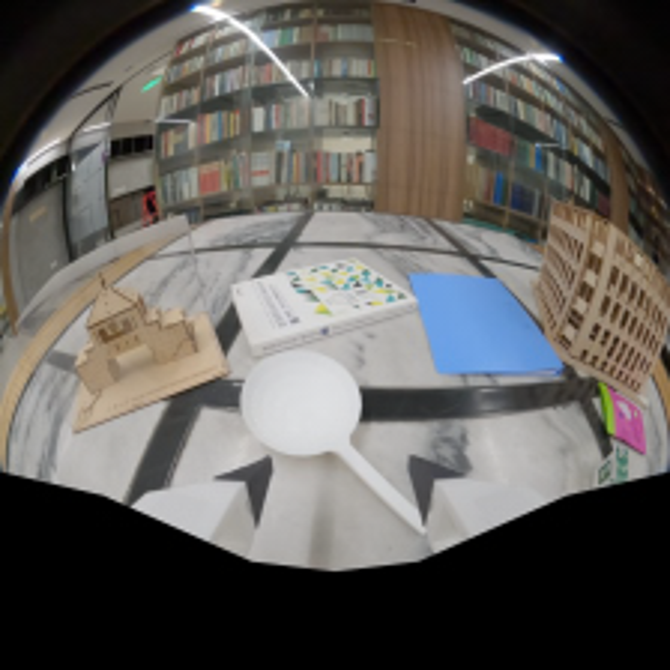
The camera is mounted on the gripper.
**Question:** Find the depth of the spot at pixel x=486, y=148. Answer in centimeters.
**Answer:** Roughly 138.8 centimeters.

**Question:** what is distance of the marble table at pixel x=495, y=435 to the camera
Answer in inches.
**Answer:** Roughly 9.2 inches.

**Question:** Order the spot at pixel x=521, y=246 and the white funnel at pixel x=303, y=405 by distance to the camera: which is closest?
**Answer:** The white funnel at pixel x=303, y=405.

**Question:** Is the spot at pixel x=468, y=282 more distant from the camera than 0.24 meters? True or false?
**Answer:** True.

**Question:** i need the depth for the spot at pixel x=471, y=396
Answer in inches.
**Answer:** Roughly 11.1 inches.

